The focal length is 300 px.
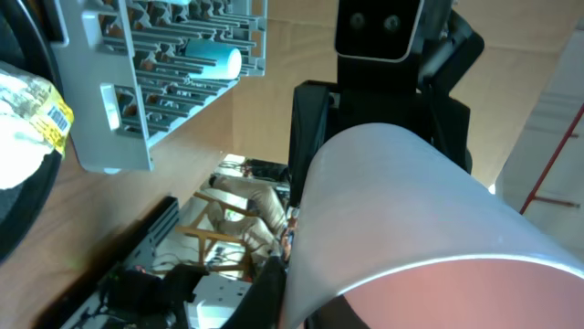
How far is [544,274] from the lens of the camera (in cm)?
8.3

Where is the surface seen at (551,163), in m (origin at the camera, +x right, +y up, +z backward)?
(2.584, 0.019, -2.940)

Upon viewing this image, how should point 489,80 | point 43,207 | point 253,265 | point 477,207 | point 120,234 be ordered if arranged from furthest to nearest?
1. point 253,265
2. point 489,80
3. point 120,234
4. point 43,207
5. point 477,207

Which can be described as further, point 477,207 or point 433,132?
point 433,132

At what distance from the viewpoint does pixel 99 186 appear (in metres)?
0.42

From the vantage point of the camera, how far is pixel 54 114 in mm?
289

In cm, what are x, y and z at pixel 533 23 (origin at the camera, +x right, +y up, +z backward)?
(53.0, 31.4, -65.0)

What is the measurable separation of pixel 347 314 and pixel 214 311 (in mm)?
384

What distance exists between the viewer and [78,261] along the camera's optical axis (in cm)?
41.1

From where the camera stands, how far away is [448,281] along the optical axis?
0.11m

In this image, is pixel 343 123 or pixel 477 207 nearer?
pixel 477 207

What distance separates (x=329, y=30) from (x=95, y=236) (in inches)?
25.57

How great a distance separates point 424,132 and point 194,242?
2.26m

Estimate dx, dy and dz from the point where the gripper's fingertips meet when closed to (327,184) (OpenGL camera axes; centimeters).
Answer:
(1.2, 2.7, -0.2)

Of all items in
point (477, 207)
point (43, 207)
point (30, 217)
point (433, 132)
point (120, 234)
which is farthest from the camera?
point (120, 234)

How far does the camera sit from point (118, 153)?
0.37 metres

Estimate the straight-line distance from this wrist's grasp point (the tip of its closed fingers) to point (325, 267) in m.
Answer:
0.03

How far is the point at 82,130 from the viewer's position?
35.4cm

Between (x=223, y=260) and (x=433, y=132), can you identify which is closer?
(x=433, y=132)

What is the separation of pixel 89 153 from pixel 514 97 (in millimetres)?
891

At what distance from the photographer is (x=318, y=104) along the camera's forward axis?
0.17m

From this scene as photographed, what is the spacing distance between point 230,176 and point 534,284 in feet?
7.88

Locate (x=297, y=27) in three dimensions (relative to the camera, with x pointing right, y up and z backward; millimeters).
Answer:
(10, 343, -740)

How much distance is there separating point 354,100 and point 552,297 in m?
0.13

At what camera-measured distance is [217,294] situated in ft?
1.33

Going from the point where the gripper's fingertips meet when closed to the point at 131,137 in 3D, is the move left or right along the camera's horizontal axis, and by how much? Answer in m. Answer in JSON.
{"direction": "left", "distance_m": 0.192}

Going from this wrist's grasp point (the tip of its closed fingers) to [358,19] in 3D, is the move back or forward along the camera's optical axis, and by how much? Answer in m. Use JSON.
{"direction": "forward", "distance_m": 0.068}
